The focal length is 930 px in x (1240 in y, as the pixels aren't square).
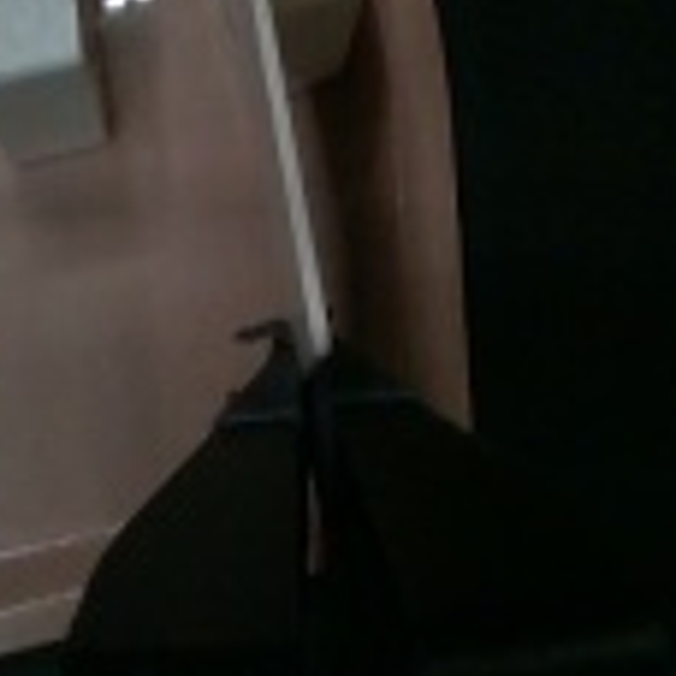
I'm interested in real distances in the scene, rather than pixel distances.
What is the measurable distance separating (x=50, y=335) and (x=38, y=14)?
55mm

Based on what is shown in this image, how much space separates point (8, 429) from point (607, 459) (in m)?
0.133

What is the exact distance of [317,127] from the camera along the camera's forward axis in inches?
8.30

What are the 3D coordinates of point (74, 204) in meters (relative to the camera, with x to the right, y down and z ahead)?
(-0.058, -0.022, 0.201)

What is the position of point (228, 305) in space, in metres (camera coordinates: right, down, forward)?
(-0.024, -0.006, 0.204)

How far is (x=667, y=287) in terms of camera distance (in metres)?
0.219

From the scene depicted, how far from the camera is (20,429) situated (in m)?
0.198

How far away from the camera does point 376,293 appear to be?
20.7 cm

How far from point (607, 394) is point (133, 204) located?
0.367ft

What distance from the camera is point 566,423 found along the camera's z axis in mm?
215

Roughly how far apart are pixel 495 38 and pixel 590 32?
0.90 inches

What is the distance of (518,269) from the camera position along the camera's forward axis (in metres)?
0.216

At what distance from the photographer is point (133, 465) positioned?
0.658 feet

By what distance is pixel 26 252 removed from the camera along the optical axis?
20.0cm

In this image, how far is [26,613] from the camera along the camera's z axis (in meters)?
0.187

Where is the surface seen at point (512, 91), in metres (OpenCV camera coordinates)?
(0.041, -0.043, 0.217)
